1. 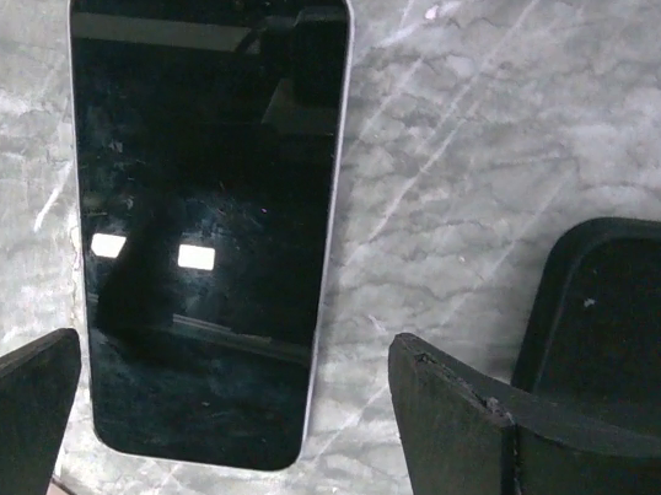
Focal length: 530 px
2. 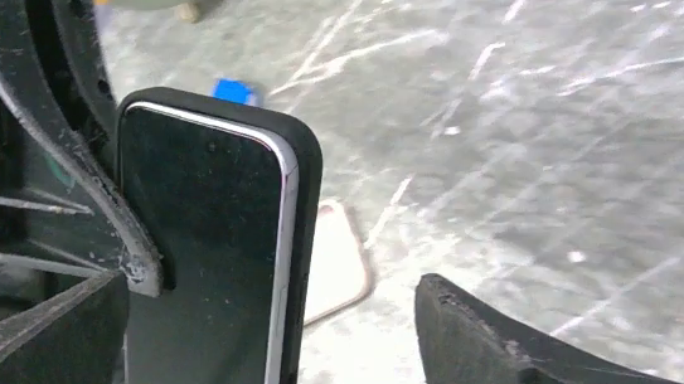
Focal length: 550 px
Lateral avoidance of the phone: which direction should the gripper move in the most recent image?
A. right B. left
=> A. right
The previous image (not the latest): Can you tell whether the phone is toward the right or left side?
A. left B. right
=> A. left
